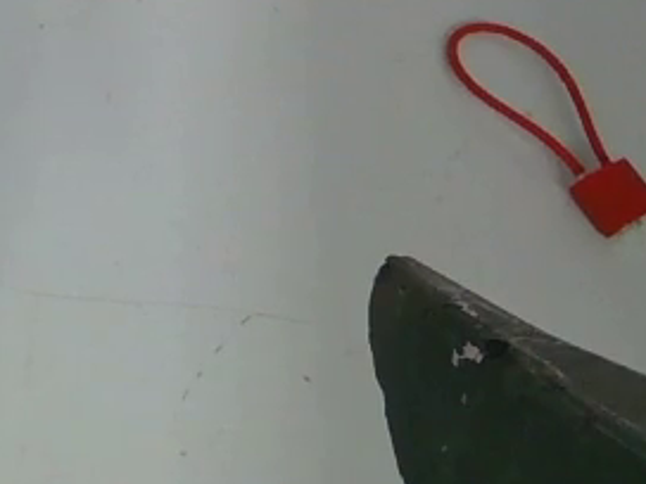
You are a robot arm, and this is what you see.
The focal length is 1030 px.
Input: What distance is the red lock seen at (616, 198) from the camera at? Answer in centimetres. Return JSON.
Output: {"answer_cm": 54.3}
Input: In this image, which is closer: the point at (117, 119) or the point at (640, 122)? Return JSON.
Output: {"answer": "point at (117, 119)"}
Input: Tell me how far into the scene the point at (298, 46) sits, measured from the camera. Answer in centimetres. Return JSON.
Output: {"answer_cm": 54.0}
Input: Depth to the point at (518, 473), please. Answer in centimetres. Return JSON.
Output: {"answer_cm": 10.9}
Input: How far are the point at (298, 46) and the red lock seen at (616, 198) from each other? Answer in centimetres. Return JSON.
Output: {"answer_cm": 17.1}
Input: Estimate depth: the point at (523, 236). Answer in centimetres. Return JSON.
Output: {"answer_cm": 53.2}
